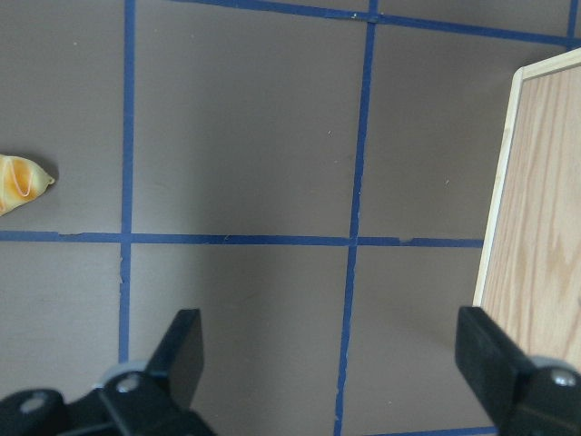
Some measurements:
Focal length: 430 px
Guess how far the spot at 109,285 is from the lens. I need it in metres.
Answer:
0.434 metres.
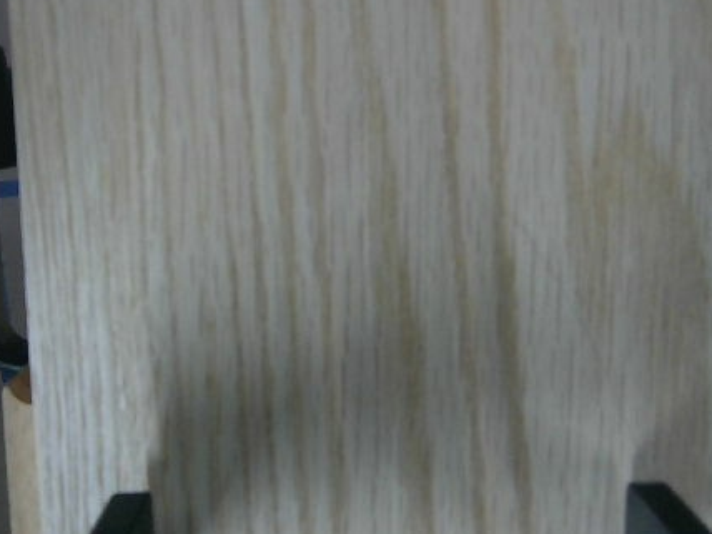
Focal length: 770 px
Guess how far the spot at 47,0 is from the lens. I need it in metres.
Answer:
0.147 metres.
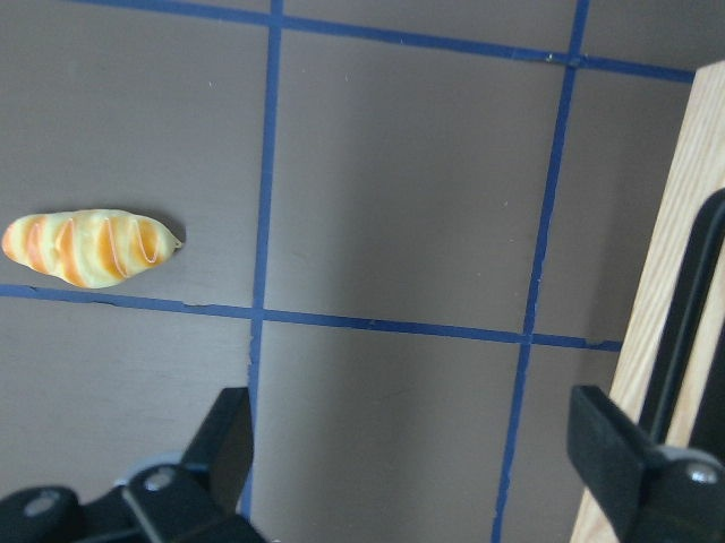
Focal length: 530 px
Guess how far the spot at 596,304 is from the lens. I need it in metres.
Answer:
0.473 metres.
